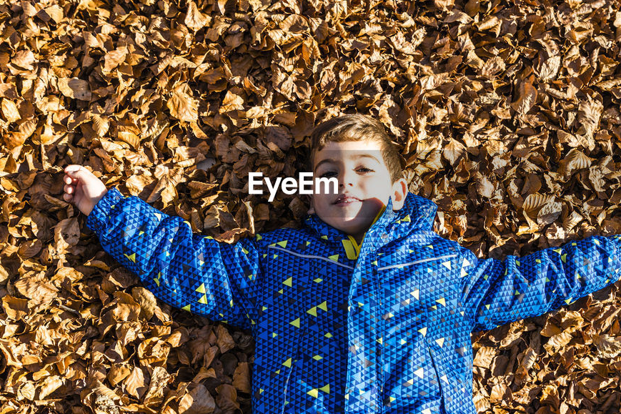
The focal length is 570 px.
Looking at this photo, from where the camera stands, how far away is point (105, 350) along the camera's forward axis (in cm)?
269

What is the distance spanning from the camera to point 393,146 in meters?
2.73

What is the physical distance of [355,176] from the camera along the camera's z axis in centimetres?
254

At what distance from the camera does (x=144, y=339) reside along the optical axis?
106 inches

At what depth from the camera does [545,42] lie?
2860mm

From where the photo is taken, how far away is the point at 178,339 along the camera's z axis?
2.69 meters

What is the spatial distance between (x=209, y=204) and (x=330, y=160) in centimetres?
66

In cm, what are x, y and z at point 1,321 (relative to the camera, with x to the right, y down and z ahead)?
(-137, 51, 270)

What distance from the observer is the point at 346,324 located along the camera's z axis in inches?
93.6

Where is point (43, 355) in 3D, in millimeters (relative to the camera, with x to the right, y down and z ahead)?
(-1187, 660, 2694)

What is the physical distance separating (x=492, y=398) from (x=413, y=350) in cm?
63

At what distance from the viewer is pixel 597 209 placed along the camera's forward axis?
2757 millimetres

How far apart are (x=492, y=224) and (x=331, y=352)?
40.8 inches

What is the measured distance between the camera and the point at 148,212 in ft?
8.65

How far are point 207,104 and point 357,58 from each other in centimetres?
80

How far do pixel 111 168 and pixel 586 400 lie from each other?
8.34 ft

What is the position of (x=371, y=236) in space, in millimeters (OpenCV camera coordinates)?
(270, 126, 2452)

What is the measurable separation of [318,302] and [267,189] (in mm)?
680
